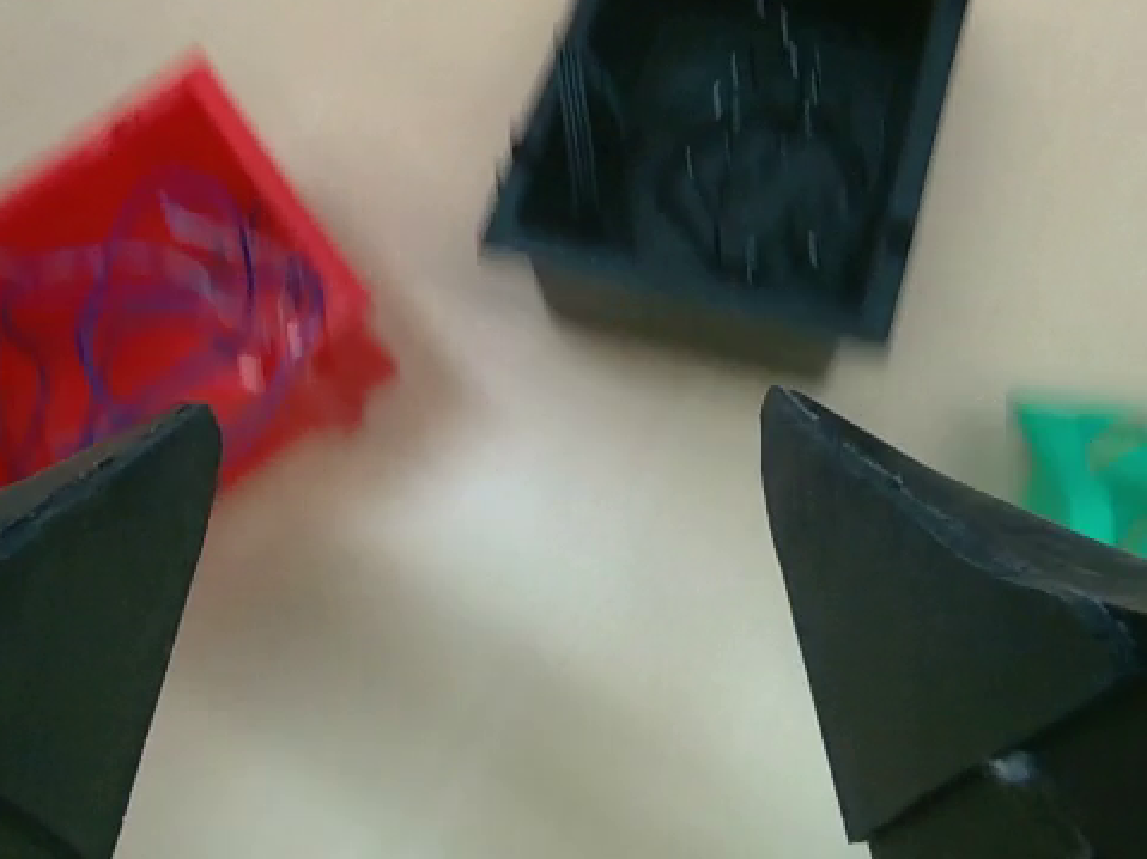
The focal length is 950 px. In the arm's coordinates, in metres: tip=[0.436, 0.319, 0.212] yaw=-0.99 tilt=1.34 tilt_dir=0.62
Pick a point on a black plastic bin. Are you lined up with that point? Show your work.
Black plastic bin: pixel (714, 180)
Spot straight below the gripper: (598, 598)
Offset right in the picture ≈ 0.052 m
Offset up in the picture ≈ 0.147 m
Picture right, in the arm's axes = (cos(yaw), sin(yaw)) = (cos(-0.99), sin(-0.99)) = (0.549, -0.836)
Picture up, in the arm's axes = (-sin(yaw), cos(yaw)) = (0.836, 0.549)
Move = offset right × picture right + offset up × picture up = 0.052 × (0.549, -0.836) + 0.147 × (0.836, 0.549) = (0.151, 0.037) m
Goal = tip + move = (0.436, 0.319) + (0.151, 0.037) = (0.587, 0.356) m
Distance to move = √(0.151² + 0.037²) = 0.155 m
Lined up (within 0.02 m)? 0.155 ≥ 0.02, so no
